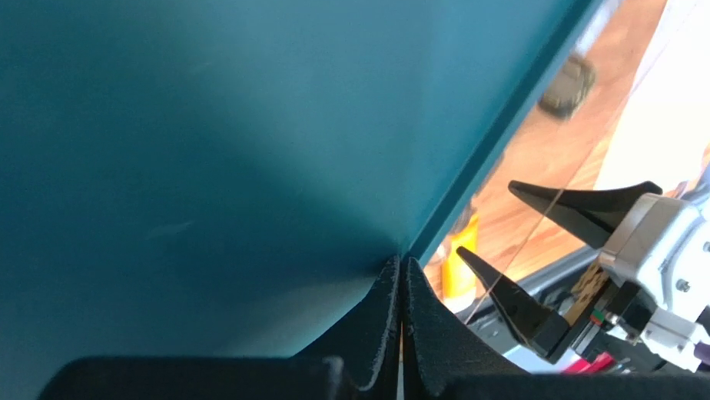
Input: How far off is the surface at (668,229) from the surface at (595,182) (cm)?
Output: 37.2 cm
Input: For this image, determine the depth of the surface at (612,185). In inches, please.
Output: 22.3 in
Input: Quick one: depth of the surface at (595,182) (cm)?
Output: 53.6 cm
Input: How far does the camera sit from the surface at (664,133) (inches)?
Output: 22.0 in
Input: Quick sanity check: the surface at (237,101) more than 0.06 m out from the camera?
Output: Yes
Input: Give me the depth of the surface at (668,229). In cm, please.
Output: 19.4 cm
